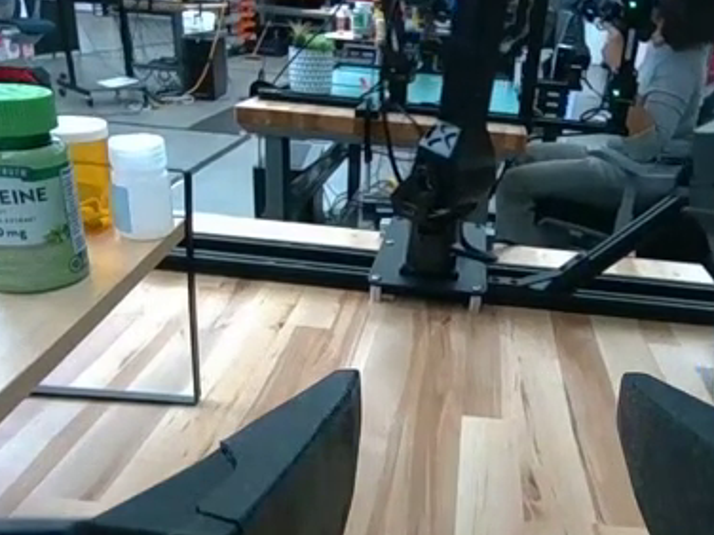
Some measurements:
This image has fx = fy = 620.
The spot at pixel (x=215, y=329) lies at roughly 62 cm from the camera.
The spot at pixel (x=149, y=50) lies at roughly 557 cm from the camera.
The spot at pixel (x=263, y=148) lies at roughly 188 cm from the camera.
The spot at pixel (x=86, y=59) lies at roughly 555 cm from the camera.
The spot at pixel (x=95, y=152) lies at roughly 40 cm from the camera.
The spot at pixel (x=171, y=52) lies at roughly 556 cm from the camera.
